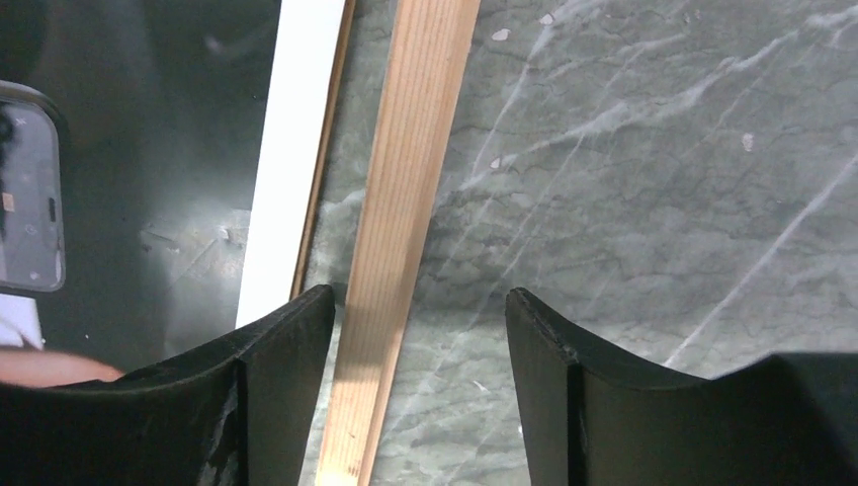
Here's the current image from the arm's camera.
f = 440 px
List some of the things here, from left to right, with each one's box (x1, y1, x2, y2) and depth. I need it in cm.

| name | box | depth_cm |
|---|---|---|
| wooden strip | [236, 0, 354, 327] | 12.1 |
| wooden strip | [290, 0, 356, 299] | 12.1 |
| wooden strip | [317, 0, 480, 486] | 11.9 |

